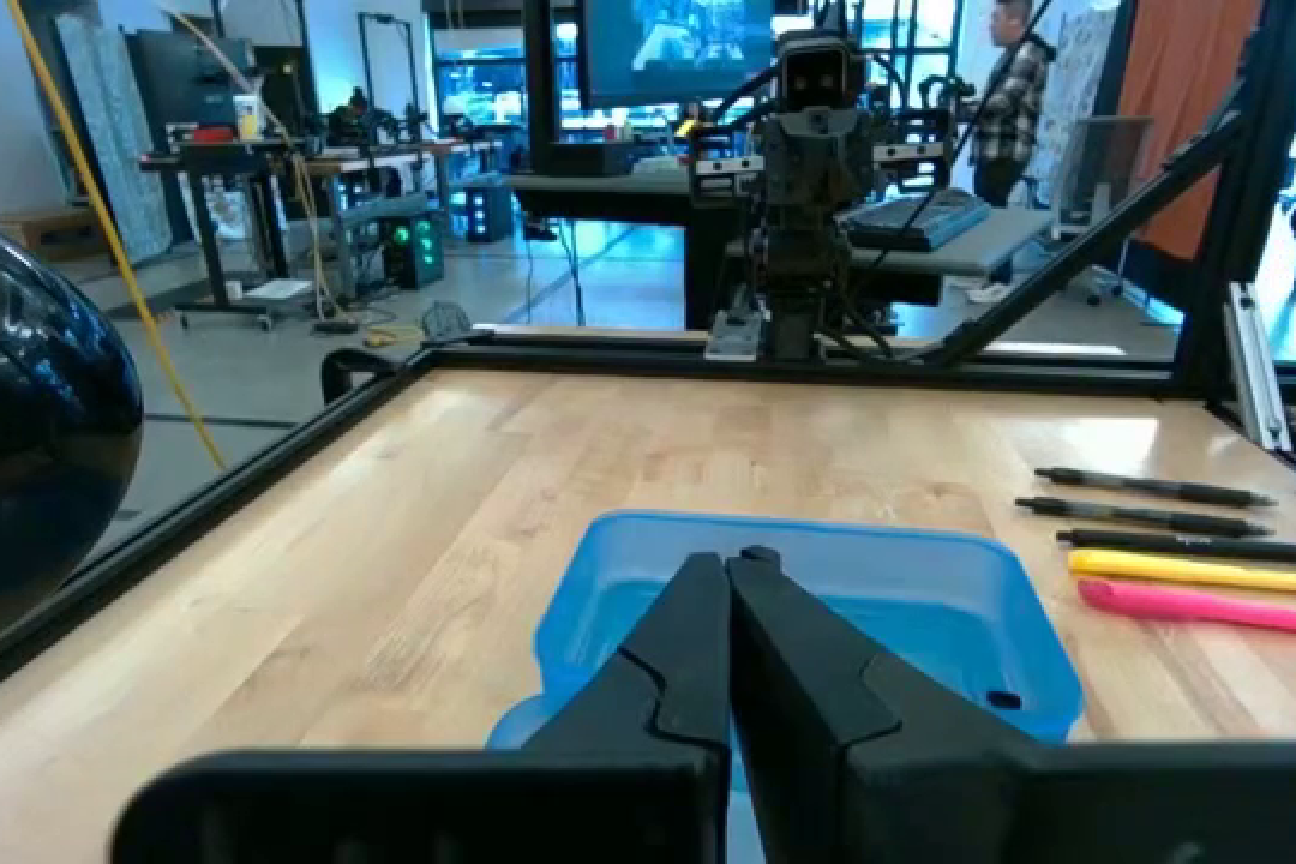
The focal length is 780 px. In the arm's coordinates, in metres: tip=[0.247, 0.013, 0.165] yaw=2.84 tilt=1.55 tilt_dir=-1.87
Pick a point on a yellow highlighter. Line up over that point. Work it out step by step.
Yellow highlighter: at (1098, 562)
Going straight down, the gripper lands: below the image
Error right in the image ≈ 0.245 m
Error up in the image ≈ 0.288 m
Image right, in the arm's axes = (cos(yaw), sin(yaw)) = (cos(2.84), sin(2.84)) = (-0.955, 0.297)
Image up, in the arm's axes = (-sin(yaw), cos(yaw)) = (-0.297, -0.955)
Move = error right × image right + error up × image up = 0.245 × (-0.955, 0.297) + 0.288 × (-0.297, -0.955) = (-0.320, -0.202) m
Target = tip + move = (0.247, 0.013) + (-0.320, -0.202) = (-0.073, -0.189) m
Length of the move = √((-0.320)² + (-0.202)²) = 0.378 m
Lined up already (within 0.02 m)? 0.378 ≥ 0.02, so no
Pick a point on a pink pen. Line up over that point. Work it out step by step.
Pink pen: at (1141, 601)
Going straight down, the gripper lands: below the image
Error right in the image ≈ 0.248 m
Error up in the image ≈ 0.251 m
Image right, in the arm's axes = (cos(yaw), sin(yaw)) = (cos(2.84), sin(2.84)) = (-0.955, 0.297)
Image up, in the arm's axes = (-sin(yaw), cos(yaw)) = (-0.297, -0.955)
Move = error right × image right + error up × image up = 0.248 × (-0.955, 0.297) + 0.251 × (-0.297, -0.955) = (-0.311, -0.166) m
Target = tip + move = (0.247, 0.013) + (-0.311, -0.166) = (-0.064, -0.153) m
Length of the move = √((-0.311)² + (-0.166)²) = 0.353 m
Lined up already (within 0.02 m)? 0.353 ≥ 0.02, so no
